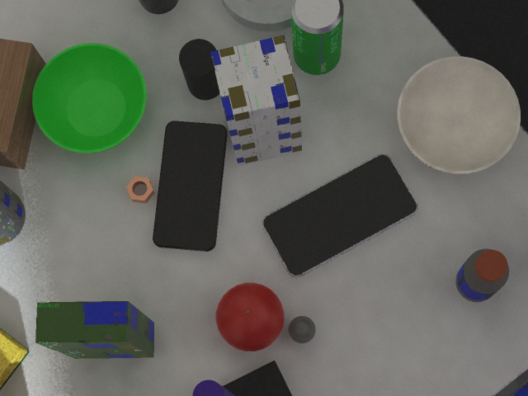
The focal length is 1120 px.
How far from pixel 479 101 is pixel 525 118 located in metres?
0.737

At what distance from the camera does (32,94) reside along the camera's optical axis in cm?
122.1

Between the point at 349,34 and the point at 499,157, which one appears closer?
the point at 499,157

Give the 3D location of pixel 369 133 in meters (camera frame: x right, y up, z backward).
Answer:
(0.116, 0.071, -1.228)

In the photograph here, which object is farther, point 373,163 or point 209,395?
point 373,163

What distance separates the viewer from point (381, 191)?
120.4cm

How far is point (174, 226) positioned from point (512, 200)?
1.199 ft

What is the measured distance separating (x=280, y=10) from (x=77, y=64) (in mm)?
232

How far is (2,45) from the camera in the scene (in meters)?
1.191

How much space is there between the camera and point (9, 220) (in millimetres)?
1168

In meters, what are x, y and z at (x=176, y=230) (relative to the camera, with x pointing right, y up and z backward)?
(-0.095, -0.035, -1.204)

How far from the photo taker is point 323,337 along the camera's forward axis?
3.871 feet

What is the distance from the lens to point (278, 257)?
1201 mm

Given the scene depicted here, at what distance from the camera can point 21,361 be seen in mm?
1183

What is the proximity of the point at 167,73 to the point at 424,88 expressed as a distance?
286 mm

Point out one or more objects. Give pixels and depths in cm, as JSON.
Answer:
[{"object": "bowl", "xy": [459, 115], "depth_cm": 122.4}, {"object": "cylinder", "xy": [199, 68], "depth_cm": 116.6}]

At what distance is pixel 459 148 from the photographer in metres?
1.215

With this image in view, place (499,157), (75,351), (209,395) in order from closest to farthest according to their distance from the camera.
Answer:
1. (209,395)
2. (75,351)
3. (499,157)
